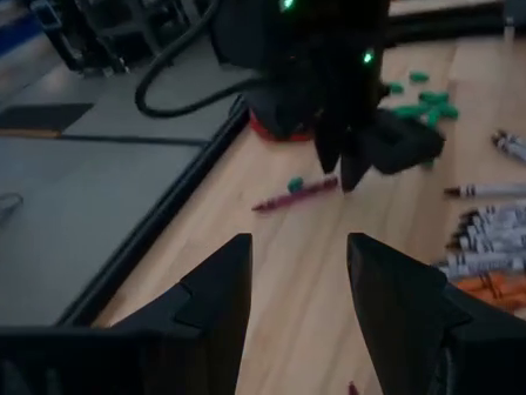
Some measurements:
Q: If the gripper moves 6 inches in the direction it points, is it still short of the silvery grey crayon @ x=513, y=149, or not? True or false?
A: True.
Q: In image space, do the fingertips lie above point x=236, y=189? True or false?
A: False.
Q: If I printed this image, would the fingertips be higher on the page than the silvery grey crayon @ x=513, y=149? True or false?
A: False.
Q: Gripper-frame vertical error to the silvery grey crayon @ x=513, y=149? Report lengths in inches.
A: Down 1.2 inches.
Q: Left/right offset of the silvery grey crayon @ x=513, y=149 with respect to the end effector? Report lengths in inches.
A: Right 8.2 inches.
